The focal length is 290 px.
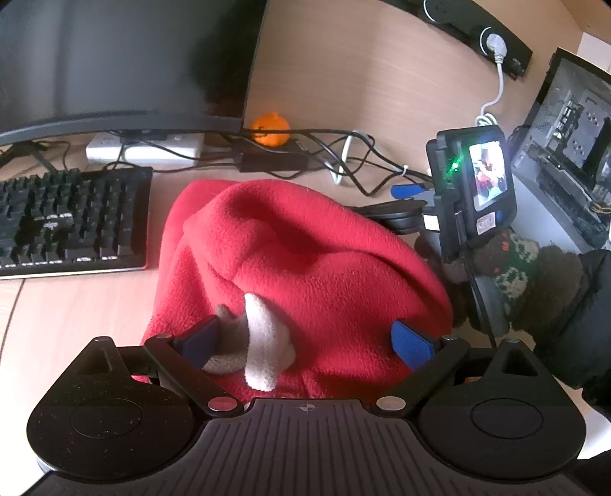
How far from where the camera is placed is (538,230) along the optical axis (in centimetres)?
38.9

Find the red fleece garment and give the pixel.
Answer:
[306,267]

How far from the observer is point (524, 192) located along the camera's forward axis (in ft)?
1.379

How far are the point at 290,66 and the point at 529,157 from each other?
18.19 inches

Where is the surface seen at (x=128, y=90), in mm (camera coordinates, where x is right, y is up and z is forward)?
(-190, 165, 224)

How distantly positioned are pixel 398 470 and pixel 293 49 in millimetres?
446

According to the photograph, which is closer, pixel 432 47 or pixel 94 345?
pixel 94 345

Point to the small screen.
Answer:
[491,176]

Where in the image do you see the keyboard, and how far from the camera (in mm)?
(69, 218), 208 mm

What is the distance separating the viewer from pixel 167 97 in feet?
0.804

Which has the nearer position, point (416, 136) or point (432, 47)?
point (432, 47)

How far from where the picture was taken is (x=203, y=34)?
210 millimetres

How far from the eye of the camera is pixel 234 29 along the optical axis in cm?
21.4

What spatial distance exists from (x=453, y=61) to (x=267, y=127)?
0.347m

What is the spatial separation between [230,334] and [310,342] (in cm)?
3.9

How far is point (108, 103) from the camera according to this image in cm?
22.3

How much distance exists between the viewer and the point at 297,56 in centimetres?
35.0

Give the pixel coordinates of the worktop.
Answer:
(69, 313)

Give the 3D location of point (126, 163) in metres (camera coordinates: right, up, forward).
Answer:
(-0.239, 0.109, 0.311)

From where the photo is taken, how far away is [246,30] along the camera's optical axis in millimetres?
217

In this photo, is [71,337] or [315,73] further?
[315,73]

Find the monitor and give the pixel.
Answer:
(115, 57)
